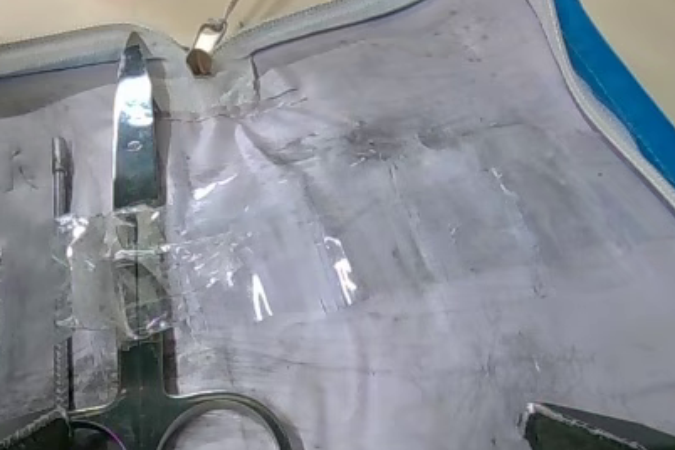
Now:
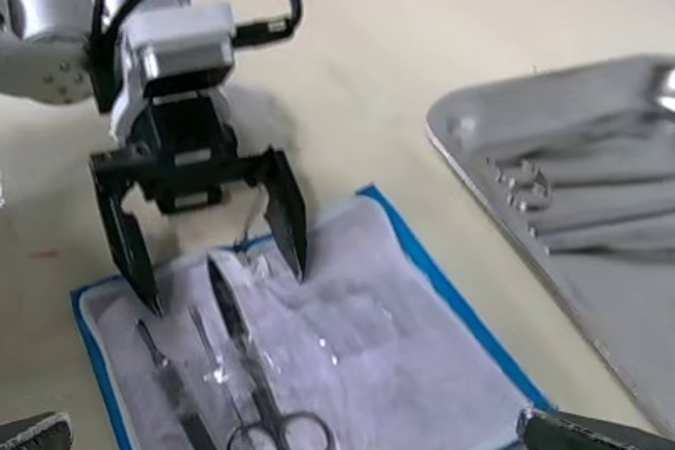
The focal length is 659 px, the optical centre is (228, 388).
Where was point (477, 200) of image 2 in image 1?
out of view
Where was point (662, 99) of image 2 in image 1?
out of view
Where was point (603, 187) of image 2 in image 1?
out of view
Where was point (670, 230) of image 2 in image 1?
out of view
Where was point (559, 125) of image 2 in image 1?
out of view
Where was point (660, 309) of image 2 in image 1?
out of view
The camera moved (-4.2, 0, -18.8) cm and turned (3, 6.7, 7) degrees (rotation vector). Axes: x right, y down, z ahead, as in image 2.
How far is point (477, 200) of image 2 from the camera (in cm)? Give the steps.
Match in image 1: out of view, so can't triangulate
Depth ≈ 37.7 cm
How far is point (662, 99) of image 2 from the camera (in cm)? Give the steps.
Match in image 1: out of view, so can't triangulate
Depth ≈ 42.6 cm
